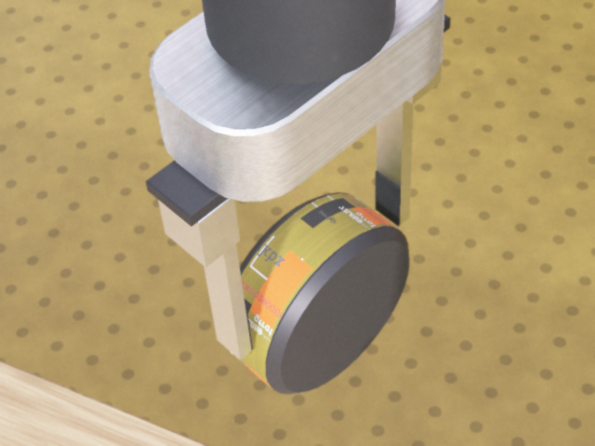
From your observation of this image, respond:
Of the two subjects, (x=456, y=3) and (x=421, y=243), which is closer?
(x=421, y=243)

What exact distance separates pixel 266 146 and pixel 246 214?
1.341 meters

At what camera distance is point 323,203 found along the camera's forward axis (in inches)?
20.44

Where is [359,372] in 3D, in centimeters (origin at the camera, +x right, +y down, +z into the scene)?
(7.6, 18.3, 156.4)

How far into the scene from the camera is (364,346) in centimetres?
56.3

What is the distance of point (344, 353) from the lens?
0.551m

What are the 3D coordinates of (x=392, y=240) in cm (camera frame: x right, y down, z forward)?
(3.9, 0.7, 52.3)

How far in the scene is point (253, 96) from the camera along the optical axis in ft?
1.307

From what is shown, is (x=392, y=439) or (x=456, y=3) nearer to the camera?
(x=392, y=439)

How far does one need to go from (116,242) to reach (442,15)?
1317 millimetres

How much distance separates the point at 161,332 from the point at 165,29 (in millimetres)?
576

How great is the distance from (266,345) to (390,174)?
0.087 metres

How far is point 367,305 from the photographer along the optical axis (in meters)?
0.540

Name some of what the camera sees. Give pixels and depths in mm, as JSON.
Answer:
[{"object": "can", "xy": [320, 290], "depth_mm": 499}]

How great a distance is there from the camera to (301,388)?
539 mm

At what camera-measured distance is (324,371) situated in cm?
54.7

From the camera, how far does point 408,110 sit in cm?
49.2

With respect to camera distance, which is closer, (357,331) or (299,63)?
(299,63)
